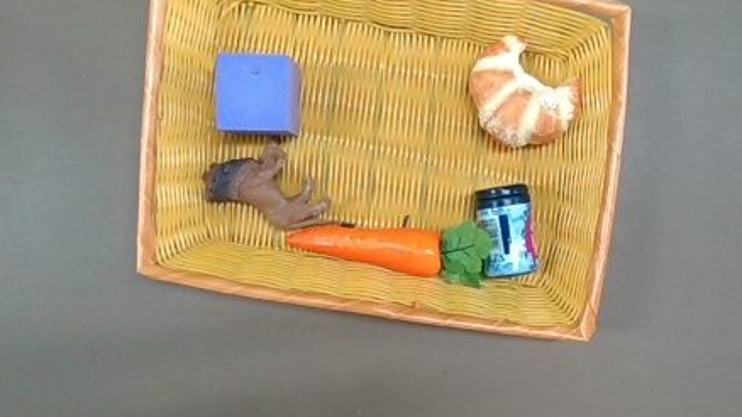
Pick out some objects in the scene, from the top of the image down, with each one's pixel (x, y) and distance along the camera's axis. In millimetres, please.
blue block: [260, 94], 540 mm
croissant: [515, 109], 563 mm
brown toy animal: [246, 180], 579 mm
orange carrot: [407, 250], 581 mm

